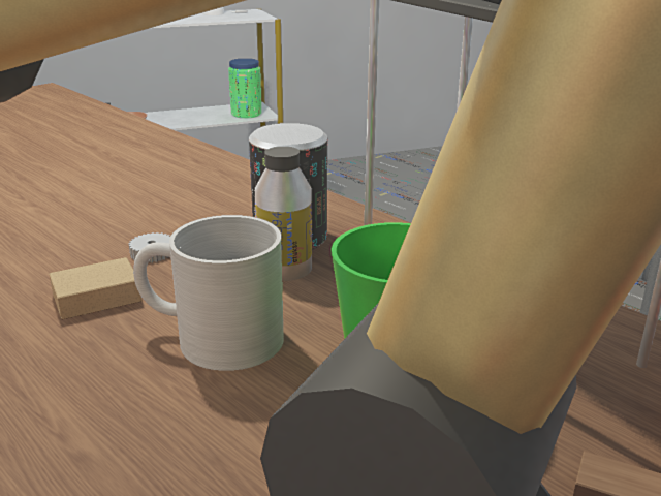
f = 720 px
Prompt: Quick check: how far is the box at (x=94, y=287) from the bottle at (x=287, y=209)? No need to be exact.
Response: 0.17 m

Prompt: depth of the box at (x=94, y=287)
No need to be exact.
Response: 0.59 m

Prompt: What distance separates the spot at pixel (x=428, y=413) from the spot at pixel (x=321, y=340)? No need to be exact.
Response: 0.31 m

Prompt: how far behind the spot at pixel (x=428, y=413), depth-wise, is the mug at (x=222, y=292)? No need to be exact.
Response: 0.24 m

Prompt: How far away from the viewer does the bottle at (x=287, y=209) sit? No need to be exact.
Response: 0.62 m

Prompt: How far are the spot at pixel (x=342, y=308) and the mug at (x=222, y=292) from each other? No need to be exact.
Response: 0.08 m

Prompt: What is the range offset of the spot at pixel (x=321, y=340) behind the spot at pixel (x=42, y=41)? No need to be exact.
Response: 0.29 m

